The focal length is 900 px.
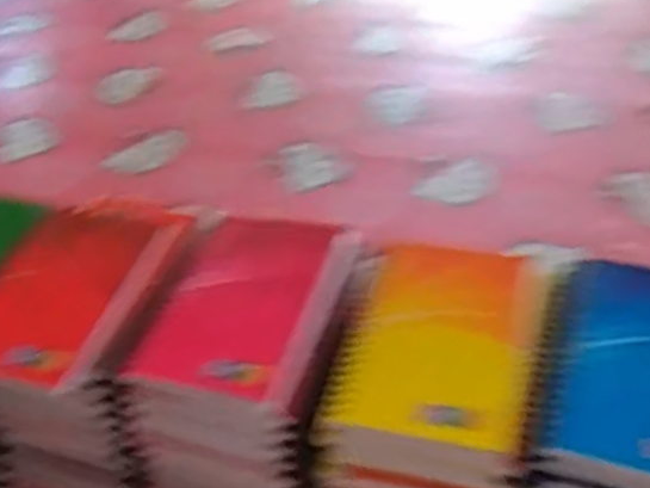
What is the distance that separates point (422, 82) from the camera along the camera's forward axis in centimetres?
101.3

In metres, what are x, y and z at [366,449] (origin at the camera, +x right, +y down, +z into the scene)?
(0.019, 0.095, 0.421)

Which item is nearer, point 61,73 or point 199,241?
point 199,241

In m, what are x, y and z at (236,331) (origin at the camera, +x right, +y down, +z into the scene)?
(-0.046, 0.045, 0.463)

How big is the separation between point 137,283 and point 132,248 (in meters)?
0.031

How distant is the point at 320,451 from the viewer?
43.1 centimetres

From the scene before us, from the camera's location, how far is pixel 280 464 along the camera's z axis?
450mm

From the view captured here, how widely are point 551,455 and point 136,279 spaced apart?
237 millimetres

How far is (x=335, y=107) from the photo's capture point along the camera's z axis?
3.176ft

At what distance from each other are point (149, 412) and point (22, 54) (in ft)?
2.640

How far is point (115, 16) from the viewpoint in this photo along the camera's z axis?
120.5 cm

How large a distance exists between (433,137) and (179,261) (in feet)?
1.532

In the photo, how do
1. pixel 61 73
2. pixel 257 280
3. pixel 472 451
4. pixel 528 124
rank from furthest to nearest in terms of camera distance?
pixel 61 73 → pixel 528 124 → pixel 257 280 → pixel 472 451

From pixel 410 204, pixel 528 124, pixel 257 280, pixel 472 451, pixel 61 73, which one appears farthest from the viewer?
pixel 61 73

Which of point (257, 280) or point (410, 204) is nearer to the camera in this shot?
point (257, 280)

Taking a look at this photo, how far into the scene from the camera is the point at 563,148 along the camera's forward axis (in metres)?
0.891

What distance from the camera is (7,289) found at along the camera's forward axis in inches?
19.37

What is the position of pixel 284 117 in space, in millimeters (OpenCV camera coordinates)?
(-44, -136, 957)

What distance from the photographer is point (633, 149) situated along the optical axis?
87.9cm

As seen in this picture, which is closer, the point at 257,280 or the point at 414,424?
the point at 414,424

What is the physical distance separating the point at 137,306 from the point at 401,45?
706 mm

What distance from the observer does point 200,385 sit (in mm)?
437

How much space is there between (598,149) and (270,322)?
20.82 inches
